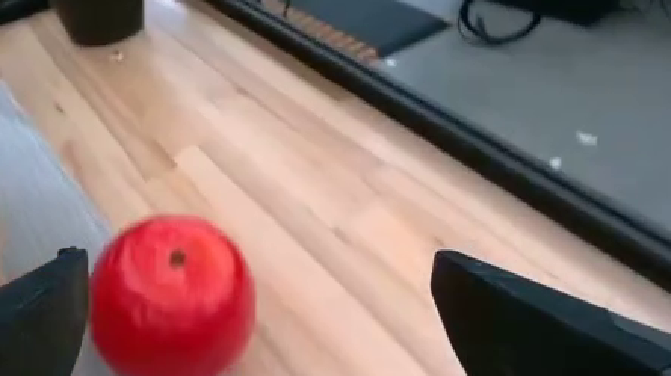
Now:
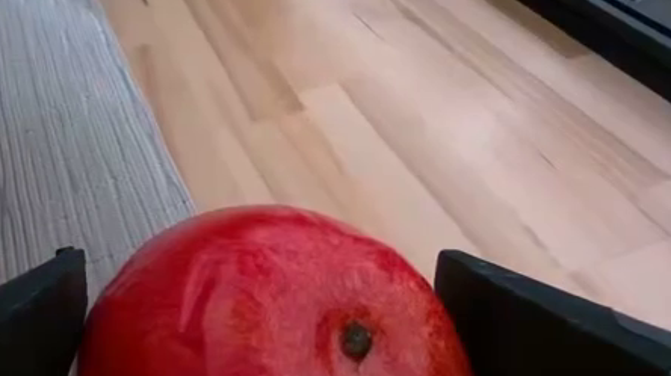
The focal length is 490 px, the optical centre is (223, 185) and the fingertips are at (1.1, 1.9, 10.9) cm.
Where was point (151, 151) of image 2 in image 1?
[85, 212]
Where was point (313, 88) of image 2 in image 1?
[181, 151]
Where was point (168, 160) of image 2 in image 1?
[96, 214]
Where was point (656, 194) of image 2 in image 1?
[376, 173]
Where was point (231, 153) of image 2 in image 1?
[135, 203]
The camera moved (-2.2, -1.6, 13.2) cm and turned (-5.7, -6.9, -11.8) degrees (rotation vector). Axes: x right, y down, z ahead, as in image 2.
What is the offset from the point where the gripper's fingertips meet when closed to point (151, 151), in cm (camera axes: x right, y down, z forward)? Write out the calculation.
In image 1: (85, 212)
Lens distortion: small, but the parallax is too slight for a reliable depth
Estimated depth ≈ 21.8 cm
Right of the camera = (x - centre x) * depth / focal length = (151 - 223) * 21.8 / 490 = -3.2 cm
Down from the camera = (y - centre y) * depth / focal length = (151 - 185) * 21.8 / 490 = -1.5 cm
Offset = (right, down, depth) - fingertips = (-3.2, -1.5, 21.8) - (1.1, 1.9, 10.9) = (-4.3, -3.4, 10.9) cm
Between the fingers? no
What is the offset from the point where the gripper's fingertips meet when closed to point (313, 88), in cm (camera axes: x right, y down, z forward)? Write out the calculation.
In image 1: (181, 151)
Lens distortion: small
Corrected for the turn = (181, 151) rotated by (5.7, 6.9, 11.8) degrees = (253, 100)
Parallax in x = 253 - 313 = -60 px
Pixels from centre = 253 - 223 = 30 px
Depth = (focal length * move right - pixels from centre * move ahead) / parallax = (490 * (-2.2) - 30 * 13.2) / (-60) = (-1078 - 396) / (-60) = -1474 / (-60) = 24.6 cm
Right of the camera = (x - centre x) * depth / focal length = (313 - 223) * 24.6 / 490 = 4.5 cm
Down from the camera = (y - centre y) * depth / focal length = (88 - 185) * 24.6 / 490 = -4.9 cm
Offset = (right, down, depth) - fingertips = (4.5, -4.9, 24.6) - (1.1, 1.9, 10.9) = (3.4, -6.8, 13.7) cm
Between the fingers? no
